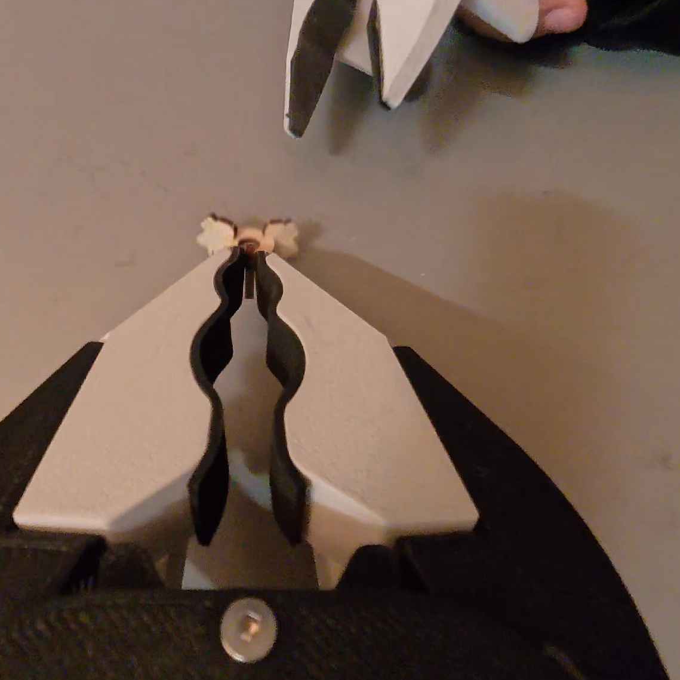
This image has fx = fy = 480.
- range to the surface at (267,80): 20.6 cm.
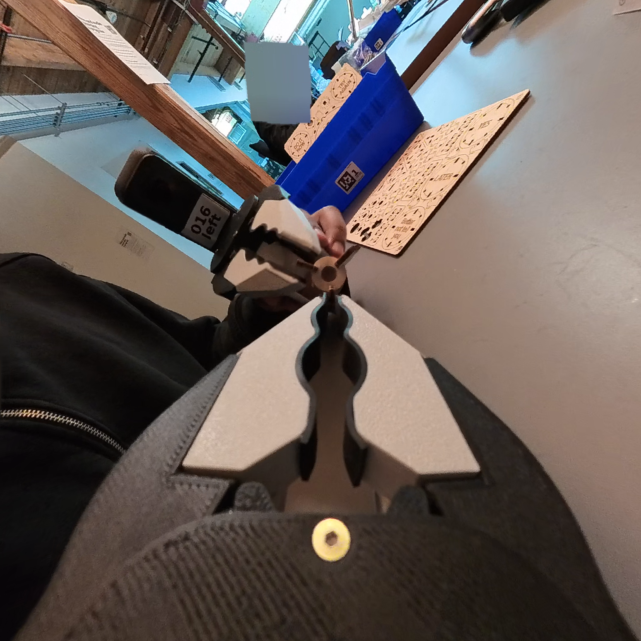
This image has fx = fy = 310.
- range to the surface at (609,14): 24.4 cm.
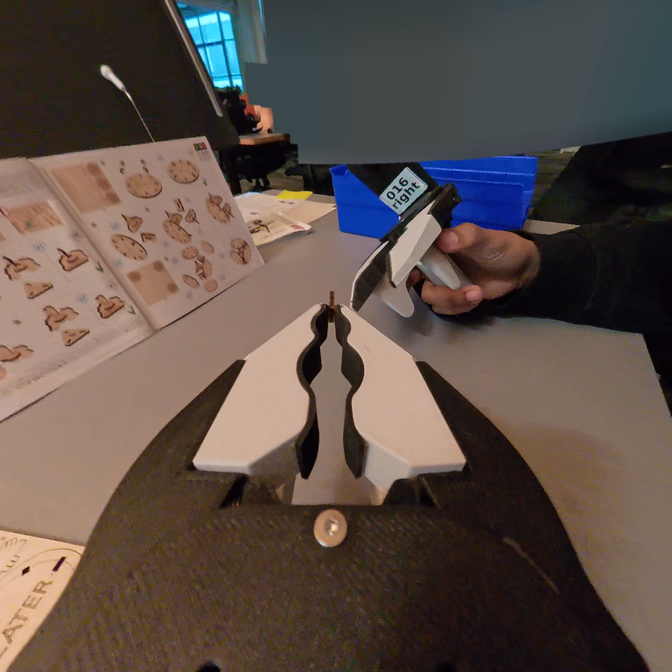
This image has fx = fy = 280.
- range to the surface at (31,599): 14.0 cm.
